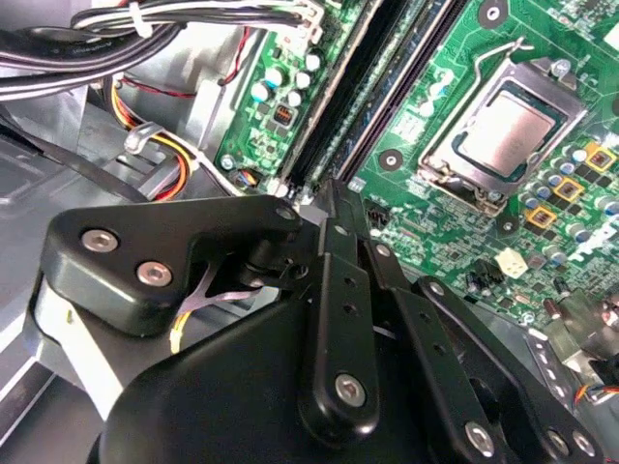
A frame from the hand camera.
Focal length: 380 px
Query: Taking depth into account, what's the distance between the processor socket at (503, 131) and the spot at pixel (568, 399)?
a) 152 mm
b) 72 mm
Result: a) 152 mm
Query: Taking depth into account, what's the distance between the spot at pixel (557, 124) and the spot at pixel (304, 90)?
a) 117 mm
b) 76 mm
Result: a) 117 mm
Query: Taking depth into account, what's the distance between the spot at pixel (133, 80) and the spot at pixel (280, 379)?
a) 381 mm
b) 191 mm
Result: b) 191 mm
